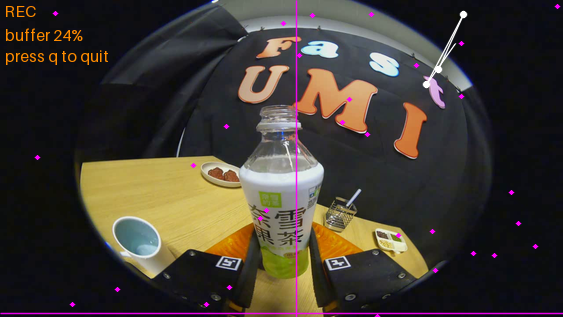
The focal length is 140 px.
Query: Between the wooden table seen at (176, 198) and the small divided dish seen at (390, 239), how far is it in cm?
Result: around 66.7cm
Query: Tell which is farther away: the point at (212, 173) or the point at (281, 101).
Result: the point at (281, 101)
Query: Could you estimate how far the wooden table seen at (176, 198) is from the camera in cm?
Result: around 27.8cm
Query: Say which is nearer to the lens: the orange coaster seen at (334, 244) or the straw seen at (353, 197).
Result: the orange coaster
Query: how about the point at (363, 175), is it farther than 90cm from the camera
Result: no
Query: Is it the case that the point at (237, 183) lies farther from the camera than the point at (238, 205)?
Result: yes
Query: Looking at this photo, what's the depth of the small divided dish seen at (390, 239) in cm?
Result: around 32.4cm
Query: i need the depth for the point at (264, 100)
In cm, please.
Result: around 64.7cm
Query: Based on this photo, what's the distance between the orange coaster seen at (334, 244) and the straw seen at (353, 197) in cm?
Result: around 36.5cm
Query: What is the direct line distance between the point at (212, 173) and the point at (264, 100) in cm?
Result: around 46.3cm
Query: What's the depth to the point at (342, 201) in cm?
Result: around 44.5cm
